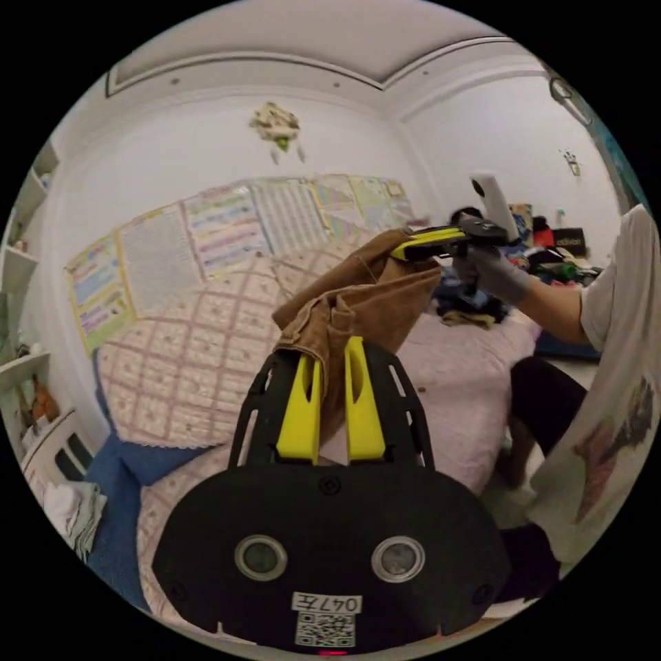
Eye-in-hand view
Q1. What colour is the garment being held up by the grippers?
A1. Brown

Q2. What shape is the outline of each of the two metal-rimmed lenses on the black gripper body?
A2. Round

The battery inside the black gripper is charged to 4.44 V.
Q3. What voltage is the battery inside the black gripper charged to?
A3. 4.44 V

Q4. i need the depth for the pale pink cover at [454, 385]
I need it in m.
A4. 0.77 m

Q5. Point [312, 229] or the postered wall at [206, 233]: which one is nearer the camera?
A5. the postered wall at [206, 233]

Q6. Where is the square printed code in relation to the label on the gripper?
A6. The square code is directly below the label on the gripper body.

